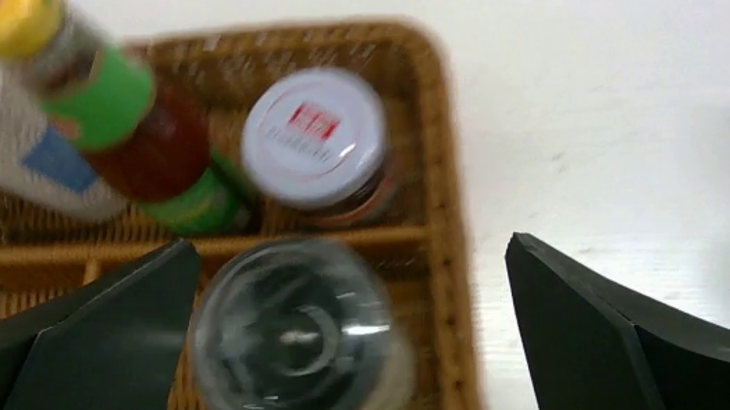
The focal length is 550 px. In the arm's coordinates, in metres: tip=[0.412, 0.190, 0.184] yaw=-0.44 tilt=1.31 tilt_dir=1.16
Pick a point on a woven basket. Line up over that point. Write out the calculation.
Woven basket: pixel (3, 253)
Spot straight below the gripper: (365, 273)
Offset right in the picture: about -0.200 m
Offset up in the picture: about 0.041 m
Picture right, in the arm's axes = (cos(yaw), sin(yaw)) = (cos(-0.44), sin(-0.44)) = (0.905, -0.426)
Picture up, in the arm's axes = (-sin(yaw), cos(yaw)) = (0.426, 0.905)
Move = offset right * picture right + offset up * picture up = -0.200 * (0.905, -0.426) + 0.041 * (0.426, 0.905) = (-0.164, 0.122) m
Target = tip + move = (0.412, 0.190) + (-0.164, 0.122) = (0.248, 0.312) m
Length of the move = sqrt((-0.164)^2 + 0.122^2) = 0.204 m
Lined up already (within 0.02 m)? 0.204 >= 0.02, so no
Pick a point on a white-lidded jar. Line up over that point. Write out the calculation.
White-lidded jar: pixel (316, 139)
Spot straight below the gripper: (365, 273)
Offset right in the picture: about -0.026 m
Offset up in the picture: about 0.069 m
Picture right, in the arm's axes = (cos(yaw), sin(yaw)) = (cos(-0.44), sin(-0.44)) = (0.905, -0.426)
Picture up, in the arm's axes = (-sin(yaw), cos(yaw)) = (0.426, 0.905)
Move = offset right * picture right + offset up * picture up = -0.026 * (0.905, -0.426) + 0.069 * (0.426, 0.905) = (0.006, 0.074) m
Target = tip + move = (0.412, 0.190) + (0.006, 0.074) = (0.418, 0.264) m
Length of the move = sqrt(0.006^2 + 0.074^2) = 0.074 m
Lined up already (within 0.02 m)? 0.074 >= 0.02, so no
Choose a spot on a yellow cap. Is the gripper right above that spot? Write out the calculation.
Yellow cap: pixel (3, 7)
Spot straight below the gripper: (365, 273)
Offset right in the picture: about -0.099 m
Offset up in the picture: about 0.069 m
Picture right, in the arm's axes = (cos(yaw), sin(yaw)) = (cos(-0.44), sin(-0.44)) = (0.905, -0.426)
Picture up, in the arm's axes = (-sin(yaw), cos(yaw)) = (0.426, 0.905)
Move = offset right * picture right + offset up * picture up = -0.099 * (0.905, -0.426) + 0.069 * (0.426, 0.905) = (-0.060, 0.105) m
Target = tip + move = (0.412, 0.190) + (-0.060, 0.105) = (0.352, 0.295) m
Length of the move = sqrt((-0.060)^2 + 0.105^2) = 0.121 m
Lined up (within 0.02 m)? 0.121 >= 0.02, so no
